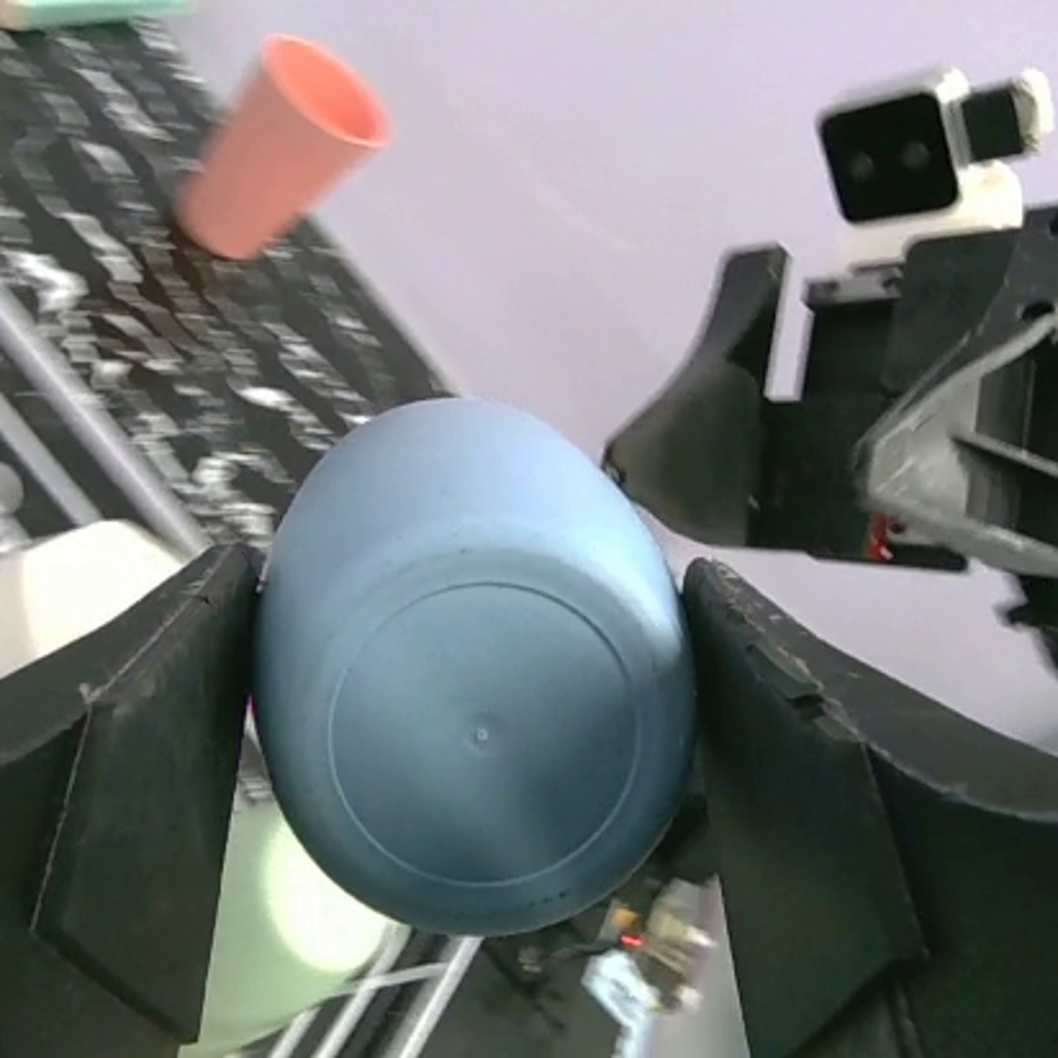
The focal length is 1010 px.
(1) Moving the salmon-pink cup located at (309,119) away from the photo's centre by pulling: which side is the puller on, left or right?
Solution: left
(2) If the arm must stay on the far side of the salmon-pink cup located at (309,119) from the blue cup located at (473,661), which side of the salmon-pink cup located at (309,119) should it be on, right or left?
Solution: left
